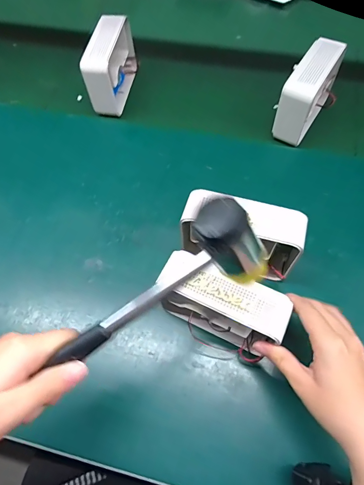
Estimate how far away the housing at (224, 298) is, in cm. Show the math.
Endpoints: (158, 277), (285, 333)
Actual size ≈ 14.2 cm
Size in the image = √((285 - 158)² + (333 - 277)²) = 139 px
Focal length ≈ 340 px
Distance from the camera = focal length · actual size / size in the image = 340 · 14.2 / 139 = 34.7 cm
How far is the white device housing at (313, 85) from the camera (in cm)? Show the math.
Endpoints: (333, 40), (279, 140)
Actual size ≈ 16.3 cm
Size in the image = √((333 - 279)² + (140 - 40)²) = 114 px
Distance from the camera = focal length · actual size / size in the image = 340 · 16.3 / 114 = 48.6 cm
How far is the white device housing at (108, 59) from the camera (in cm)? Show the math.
Endpoints: (126, 16), (94, 110)
Actual size ≈ 15.7 cm
Size in the image = √((126 - 94)² + (110 - 16)²) = 99 px
Distance from the camera = focal length · actual size / size in the image = 340 · 15.7 / 99 = 53.9 cm
